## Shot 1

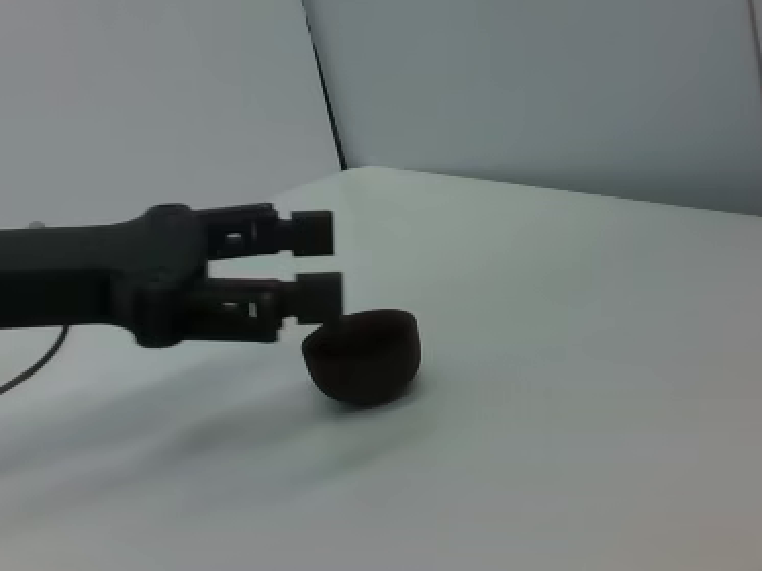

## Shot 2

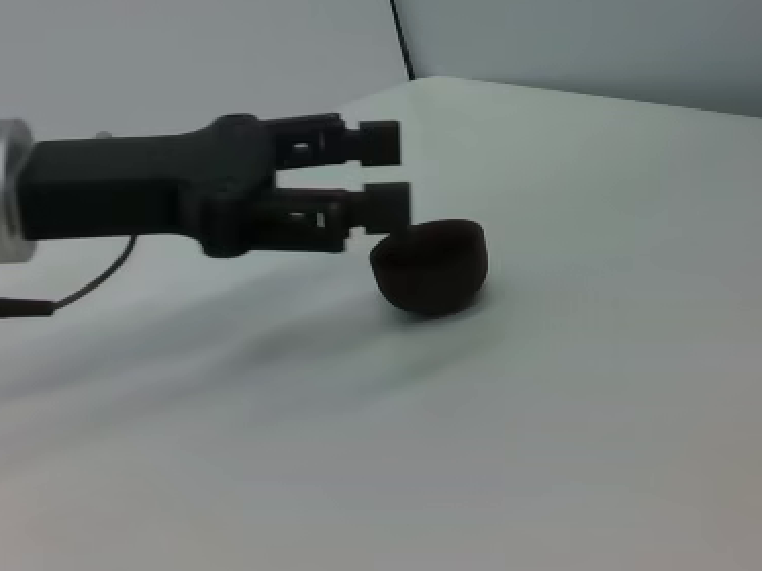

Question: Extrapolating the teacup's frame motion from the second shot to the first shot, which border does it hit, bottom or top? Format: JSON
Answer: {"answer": "bottom"}

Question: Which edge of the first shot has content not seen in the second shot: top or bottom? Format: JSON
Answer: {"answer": "top"}

